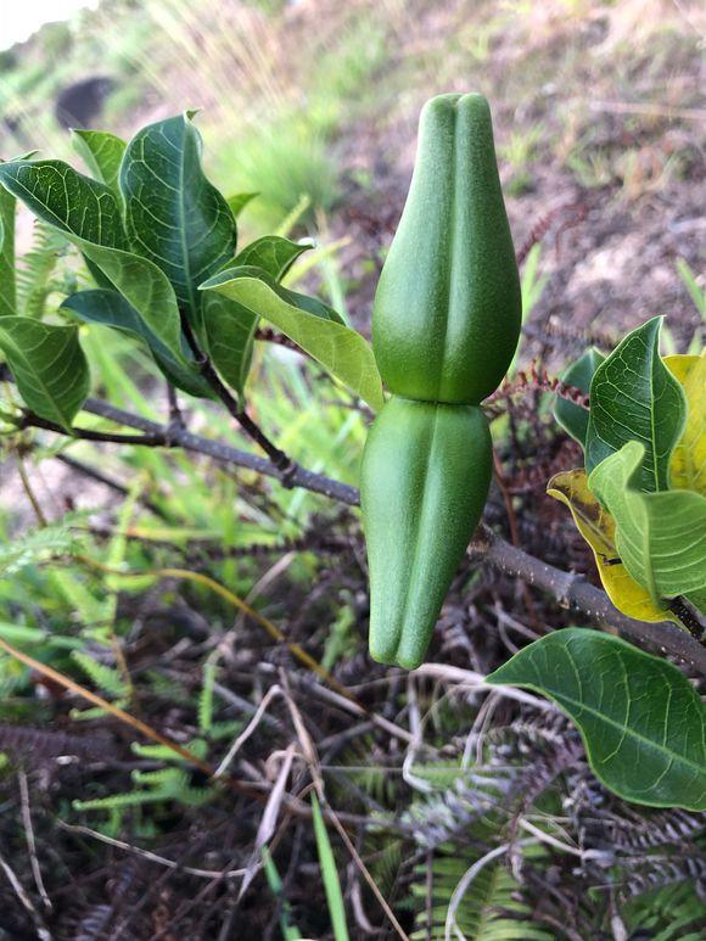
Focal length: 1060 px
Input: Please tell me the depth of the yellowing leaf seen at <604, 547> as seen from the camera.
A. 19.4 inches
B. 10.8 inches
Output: B
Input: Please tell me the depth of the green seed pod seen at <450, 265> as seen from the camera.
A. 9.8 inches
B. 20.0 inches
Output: A
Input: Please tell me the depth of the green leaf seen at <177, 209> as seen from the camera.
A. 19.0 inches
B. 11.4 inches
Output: B
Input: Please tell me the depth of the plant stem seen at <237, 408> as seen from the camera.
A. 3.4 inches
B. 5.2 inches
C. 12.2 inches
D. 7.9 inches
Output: C
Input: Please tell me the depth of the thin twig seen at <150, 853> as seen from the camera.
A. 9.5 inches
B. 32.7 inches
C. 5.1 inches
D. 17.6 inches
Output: D
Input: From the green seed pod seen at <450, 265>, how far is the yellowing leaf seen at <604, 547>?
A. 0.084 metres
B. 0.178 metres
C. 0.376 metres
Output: A
